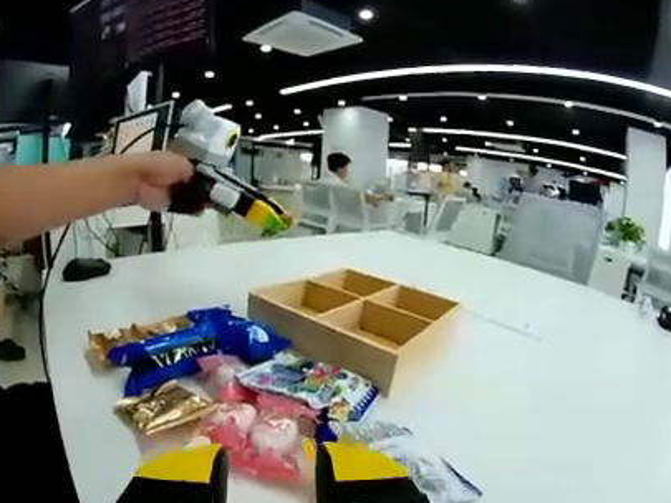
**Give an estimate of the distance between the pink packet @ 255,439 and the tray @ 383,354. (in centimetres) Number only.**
14.3

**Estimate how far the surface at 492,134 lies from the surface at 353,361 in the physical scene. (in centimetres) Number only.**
631.9

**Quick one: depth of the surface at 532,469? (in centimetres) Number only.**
20.6

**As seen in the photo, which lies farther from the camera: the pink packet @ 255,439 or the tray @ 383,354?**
tray

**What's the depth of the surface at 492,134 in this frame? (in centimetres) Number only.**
553.0

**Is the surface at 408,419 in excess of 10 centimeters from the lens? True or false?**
true

